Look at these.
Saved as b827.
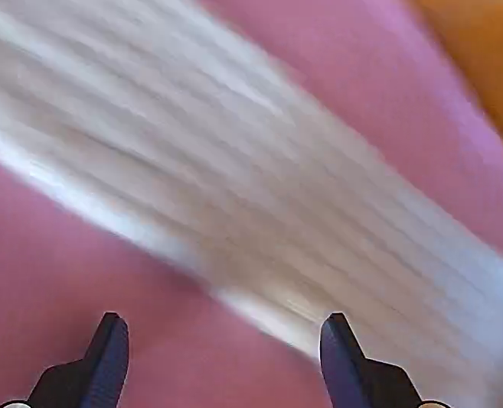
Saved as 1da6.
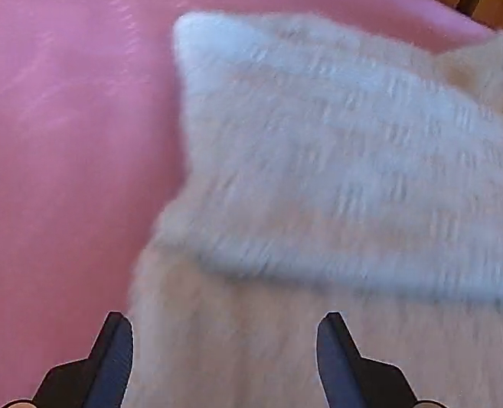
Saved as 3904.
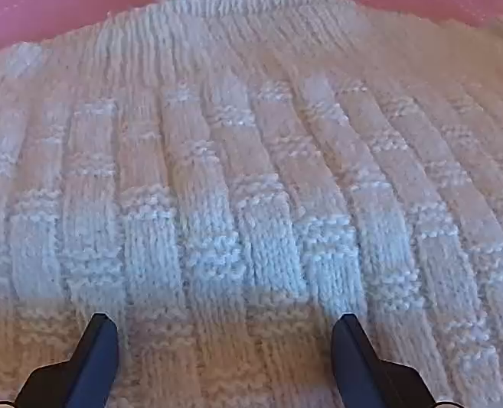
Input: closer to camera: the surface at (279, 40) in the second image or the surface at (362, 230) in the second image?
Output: the surface at (362, 230) in the second image
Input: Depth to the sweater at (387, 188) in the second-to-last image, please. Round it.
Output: Roughly 22 centimeters from the viewpoint.
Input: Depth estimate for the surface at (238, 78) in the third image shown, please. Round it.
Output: Somewhere near 20 centimeters.
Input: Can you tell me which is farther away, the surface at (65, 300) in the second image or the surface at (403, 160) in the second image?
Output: The surface at (403, 160) in the second image lies farther out.
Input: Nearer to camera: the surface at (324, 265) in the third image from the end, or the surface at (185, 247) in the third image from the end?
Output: The surface at (185, 247) in the third image from the end is the nearer one.
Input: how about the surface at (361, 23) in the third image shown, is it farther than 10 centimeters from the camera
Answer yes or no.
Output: yes
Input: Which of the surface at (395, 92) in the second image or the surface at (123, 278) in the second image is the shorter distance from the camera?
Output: Should be the surface at (123, 278) in the second image.
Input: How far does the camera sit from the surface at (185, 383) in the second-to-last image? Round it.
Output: The depth is 14 centimeters.
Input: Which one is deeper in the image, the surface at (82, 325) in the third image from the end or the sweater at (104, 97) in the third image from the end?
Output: My answer is the sweater at (104, 97) in the third image from the end.
